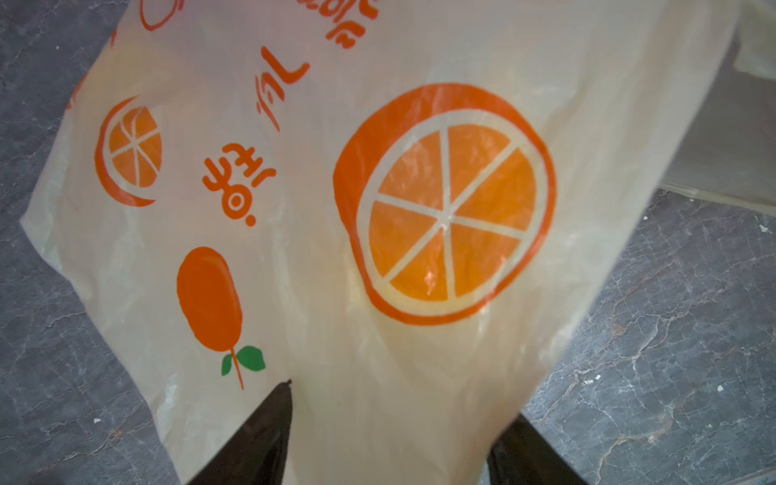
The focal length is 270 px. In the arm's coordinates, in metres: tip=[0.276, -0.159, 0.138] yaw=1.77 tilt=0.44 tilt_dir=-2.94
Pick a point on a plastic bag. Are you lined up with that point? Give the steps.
Plastic bag: at (230, 221)
Going straight down, the gripper lands at: (385, 302)
Error right in the image ~ -0.059 m
Error up in the image ~ 0.057 m
Image right, in the arm's axes = (cos(yaw), sin(yaw)) = (cos(1.77), sin(1.77)) = (-0.198, 0.980)
Image up, in the arm's axes = (-sin(yaw), cos(yaw)) = (-0.980, -0.198)
Move = error right * image right + error up * image up = -0.059 * (-0.198, 0.980) + 0.057 * (-0.980, -0.198) = (-0.044, -0.069) m
Target = tip + move = (0.276, -0.159) + (-0.044, -0.069) = (0.232, -0.228) m
Length of the move = sqrt((-0.044)**2 + (-0.069)**2) = 0.082 m
Lined up (within 0.02 m)? 0.082 >= 0.02, so no
